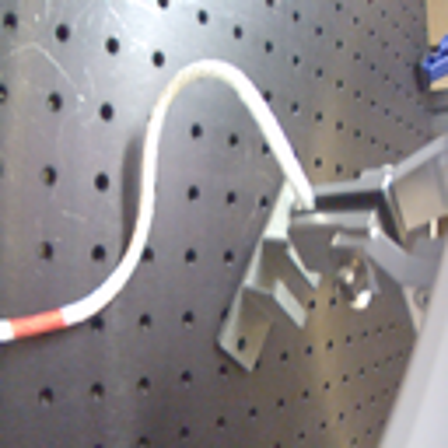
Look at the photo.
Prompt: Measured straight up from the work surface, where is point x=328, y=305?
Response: roughly 0 mm

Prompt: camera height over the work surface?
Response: roughly 161 mm

